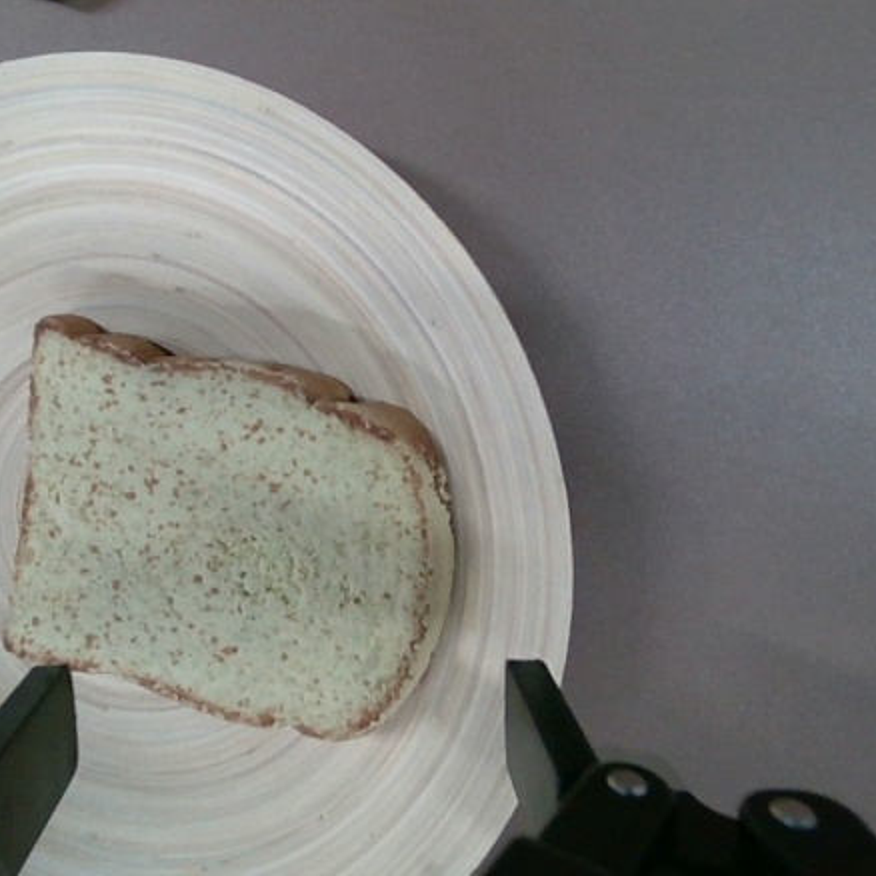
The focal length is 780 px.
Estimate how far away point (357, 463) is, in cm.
21.7
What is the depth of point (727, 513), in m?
0.23
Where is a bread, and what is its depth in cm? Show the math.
Location: (237, 547)
Opposite edges: (186, 703), (266, 364)
Size in the image = √((266 − 186)² + (703 − 364)²) = 348 px
True size ≈ 11.1 cm
Distance = focal length × true size ÷ size in the image = 780 × 11.1 ÷ 348 = 24.9 cm
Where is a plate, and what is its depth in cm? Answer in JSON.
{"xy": [157, 197], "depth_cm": 23.5}
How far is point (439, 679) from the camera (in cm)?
22.5
